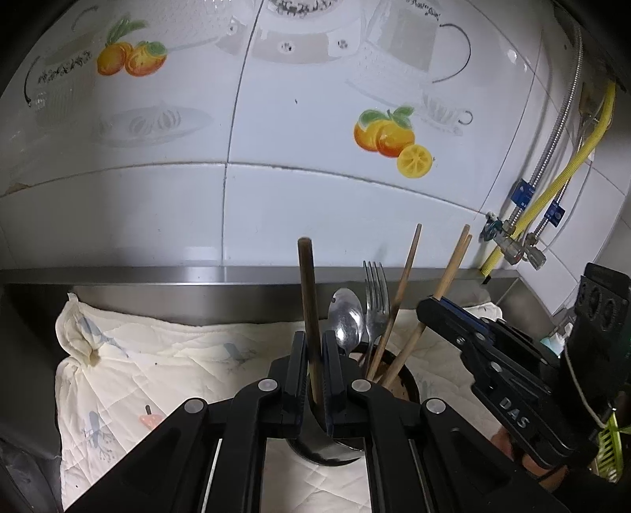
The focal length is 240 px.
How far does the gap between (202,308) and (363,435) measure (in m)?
0.220

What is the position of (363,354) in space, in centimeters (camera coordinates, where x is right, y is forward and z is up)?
(4.5, 22.0, -7.7)

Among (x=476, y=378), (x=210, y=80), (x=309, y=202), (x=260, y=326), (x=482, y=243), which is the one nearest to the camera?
(x=476, y=378)

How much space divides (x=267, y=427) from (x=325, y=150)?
200 mm

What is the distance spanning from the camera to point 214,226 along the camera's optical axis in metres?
0.211

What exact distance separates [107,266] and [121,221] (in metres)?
0.065

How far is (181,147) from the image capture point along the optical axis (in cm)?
15.1

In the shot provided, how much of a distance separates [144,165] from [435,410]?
24.0 cm

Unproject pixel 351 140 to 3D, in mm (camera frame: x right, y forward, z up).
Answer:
(31, 187, 116)

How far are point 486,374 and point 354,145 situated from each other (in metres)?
0.199

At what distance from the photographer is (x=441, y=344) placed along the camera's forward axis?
14.85 inches

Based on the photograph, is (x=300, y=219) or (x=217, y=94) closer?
(x=217, y=94)

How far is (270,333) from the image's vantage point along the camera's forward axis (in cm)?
28.8

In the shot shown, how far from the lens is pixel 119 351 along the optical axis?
22.3cm

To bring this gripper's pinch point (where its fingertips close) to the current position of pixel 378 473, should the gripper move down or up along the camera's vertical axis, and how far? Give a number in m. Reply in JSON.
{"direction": "down", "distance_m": 0.017}

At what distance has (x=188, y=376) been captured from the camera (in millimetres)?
245

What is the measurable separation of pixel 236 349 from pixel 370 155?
10.35 inches

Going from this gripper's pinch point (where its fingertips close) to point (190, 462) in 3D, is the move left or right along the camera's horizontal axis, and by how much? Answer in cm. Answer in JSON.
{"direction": "left", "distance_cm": 3.5}

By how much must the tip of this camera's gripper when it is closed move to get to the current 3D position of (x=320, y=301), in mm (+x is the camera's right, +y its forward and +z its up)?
(6, 153, 3)

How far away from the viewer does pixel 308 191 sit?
21.4cm

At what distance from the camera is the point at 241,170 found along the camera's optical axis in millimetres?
182

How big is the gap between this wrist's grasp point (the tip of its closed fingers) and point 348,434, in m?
0.065

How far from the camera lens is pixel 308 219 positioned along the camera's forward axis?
9.27 inches

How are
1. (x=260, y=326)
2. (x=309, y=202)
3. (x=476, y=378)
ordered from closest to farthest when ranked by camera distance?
(x=476, y=378) < (x=309, y=202) < (x=260, y=326)

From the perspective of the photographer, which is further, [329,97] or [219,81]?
[329,97]

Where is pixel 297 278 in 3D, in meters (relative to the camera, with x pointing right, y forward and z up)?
(-0.019, 0.258, -0.005)

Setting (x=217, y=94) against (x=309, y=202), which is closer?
(x=217, y=94)
